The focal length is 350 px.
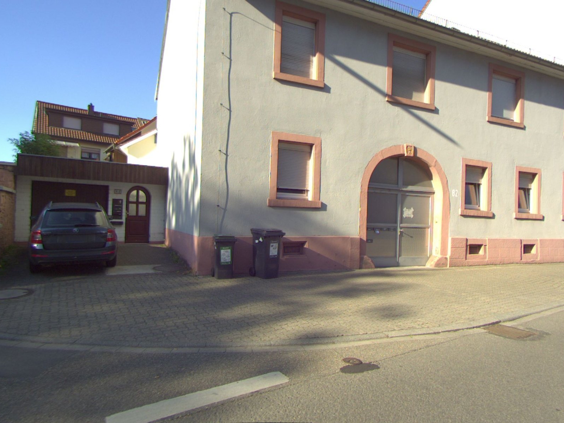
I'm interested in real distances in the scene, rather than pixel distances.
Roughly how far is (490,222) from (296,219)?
7235mm

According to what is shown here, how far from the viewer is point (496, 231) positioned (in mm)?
11809

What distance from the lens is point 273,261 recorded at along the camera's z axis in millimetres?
7844

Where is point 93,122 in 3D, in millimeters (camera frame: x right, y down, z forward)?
(-17408, -7891, 31628)

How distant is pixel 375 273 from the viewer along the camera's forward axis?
26.8ft

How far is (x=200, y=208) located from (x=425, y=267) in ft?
20.0

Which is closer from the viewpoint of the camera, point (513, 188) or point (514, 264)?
point (514, 264)

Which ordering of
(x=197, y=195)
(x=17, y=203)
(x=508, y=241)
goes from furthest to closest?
1. (x=508, y=241)
2. (x=17, y=203)
3. (x=197, y=195)

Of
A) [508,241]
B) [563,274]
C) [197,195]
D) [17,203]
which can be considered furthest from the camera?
[508,241]

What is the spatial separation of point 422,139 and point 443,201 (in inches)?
77.4

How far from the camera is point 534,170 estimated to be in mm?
12698

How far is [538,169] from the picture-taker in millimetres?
12710

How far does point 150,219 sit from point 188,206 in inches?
195

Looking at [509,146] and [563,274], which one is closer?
[563,274]

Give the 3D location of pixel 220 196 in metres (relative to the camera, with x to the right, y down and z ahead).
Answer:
(-1.41, -0.33, 7.93)

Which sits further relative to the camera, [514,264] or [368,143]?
[514,264]

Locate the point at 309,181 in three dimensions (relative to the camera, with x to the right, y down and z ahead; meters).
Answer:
(0.70, -0.74, 8.93)

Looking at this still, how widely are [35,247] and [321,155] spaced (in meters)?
6.68

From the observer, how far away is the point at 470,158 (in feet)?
37.2

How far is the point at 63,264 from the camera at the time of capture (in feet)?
24.1

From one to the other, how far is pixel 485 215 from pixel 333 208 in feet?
19.4

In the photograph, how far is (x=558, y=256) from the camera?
13018 mm

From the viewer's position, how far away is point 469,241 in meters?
11.5
